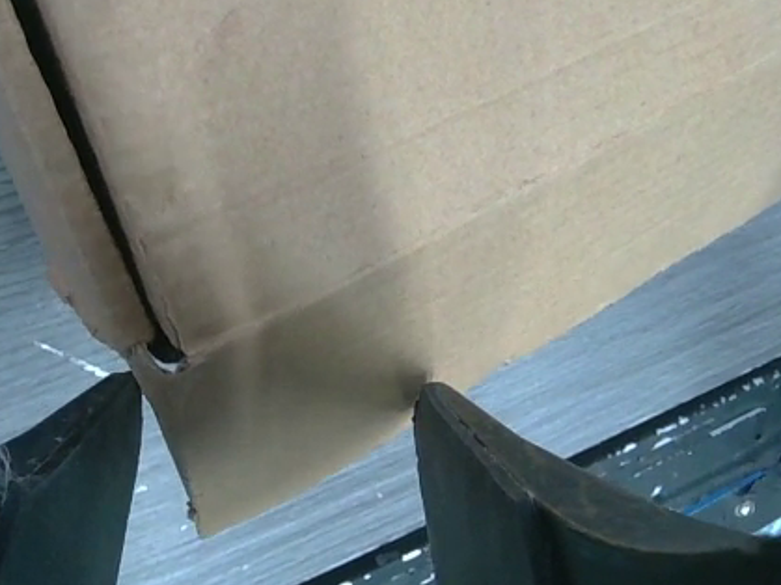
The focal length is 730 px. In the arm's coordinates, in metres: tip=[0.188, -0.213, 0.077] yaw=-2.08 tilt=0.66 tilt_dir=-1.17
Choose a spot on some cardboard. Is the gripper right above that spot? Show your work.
Cardboard: pixel (407, 105)
Spot straight below the gripper: (271, 382)
Gap right in the picture ~ 0.013 m
Gap up in the picture ~ 0.057 m
Picture right, in the arm's axes = (cos(yaw), sin(yaw)) = (cos(-2.08), sin(-2.08)) = (-0.487, -0.873)
Picture up, in the arm's axes = (-sin(yaw), cos(yaw)) = (0.873, -0.487)
Move = gap right * picture right + gap up * picture up = 0.013 * (-0.487, -0.873) + 0.057 * (0.873, -0.487) = (0.043, -0.039) m
New position = tip + move = (0.188, -0.213) + (0.043, -0.039) = (0.231, -0.252) m
Distance to move = sqrt(0.043**2 + (-0.039)**2) = 0.058 m
Lined up (within 0.02 m)? 0.058 >= 0.02, so no
